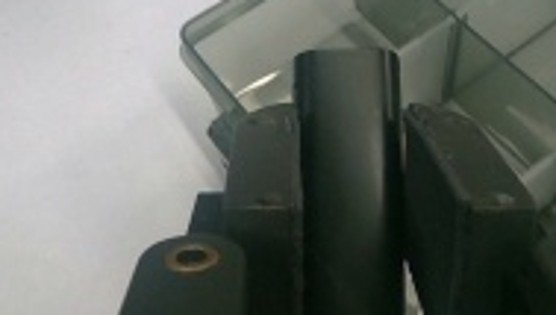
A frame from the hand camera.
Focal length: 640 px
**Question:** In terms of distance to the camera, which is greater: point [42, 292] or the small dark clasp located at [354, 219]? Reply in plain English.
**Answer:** Comparing how far point [42, 292] and the small dark clasp located at [354, 219] are from the camera, the farther is point [42, 292].

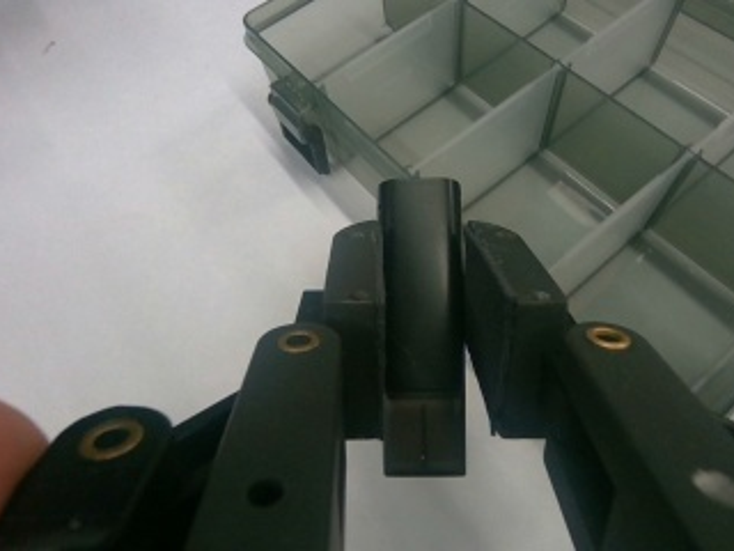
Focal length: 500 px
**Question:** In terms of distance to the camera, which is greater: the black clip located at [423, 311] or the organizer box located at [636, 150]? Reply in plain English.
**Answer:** Comparing how far the black clip located at [423, 311] and the organizer box located at [636, 150] are from the camera, the farther is the organizer box.

